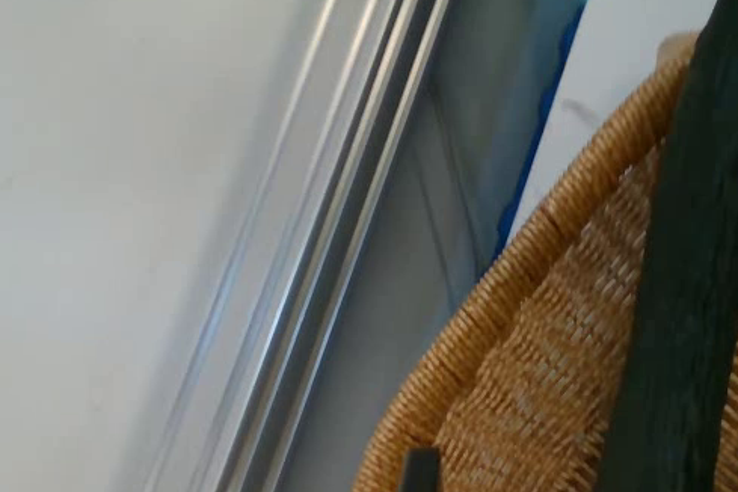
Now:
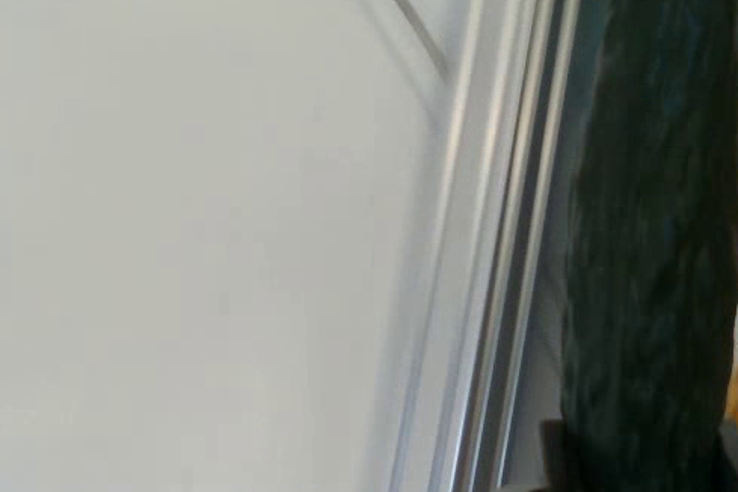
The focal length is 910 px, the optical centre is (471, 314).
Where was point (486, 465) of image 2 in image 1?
[341, 254]
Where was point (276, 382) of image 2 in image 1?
[127, 108]
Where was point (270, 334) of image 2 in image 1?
[128, 52]
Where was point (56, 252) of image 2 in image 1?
out of view
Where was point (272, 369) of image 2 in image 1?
[124, 92]
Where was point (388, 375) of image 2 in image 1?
[252, 144]
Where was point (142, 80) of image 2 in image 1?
out of view
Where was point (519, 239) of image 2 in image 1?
[416, 30]
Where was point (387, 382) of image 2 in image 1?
[249, 151]
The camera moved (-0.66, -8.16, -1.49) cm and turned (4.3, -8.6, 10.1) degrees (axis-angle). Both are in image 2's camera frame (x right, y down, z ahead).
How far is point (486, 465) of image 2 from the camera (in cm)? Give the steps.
Same point in image 1: (341, 254)
Lens distortion: small
Without the rotation = (341, 254) rotated by (-4.3, 8.6, -10.1) degrees = (476, 334)
Disparity in y = 334 - 465 = -131 px
Pixels from centre = 334 - 314 = 20 px
Depth = (focal length · move down - pixels from centre · move ahead) / disparity = (910 · (-8.16) - 20 · (-1.49)) / (-131) = (-7425.6 - (-29.8)) / (-131) = -7395.8 / (-131) = 56.5 cm
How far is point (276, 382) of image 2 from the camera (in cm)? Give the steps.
Same point in image 1: (127, 108)
Lens distortion: small
Without the rotation = (127, 108) rotated by (-4.3, 8.6, -10.1) degrees = (255, 234)
Disparity in y = 234 - 382 = -148 px
Pixels from centre = 234 - 314 = -80 px
Depth = (focal length · move down - pixels from centre · move ahead) / disparity = (910 · (-8.16) - (-80) · (-1.49)) / (-148) = (-7425.6 - 119.2) / (-148) = -7544.8 / (-148) = 51.0 cm
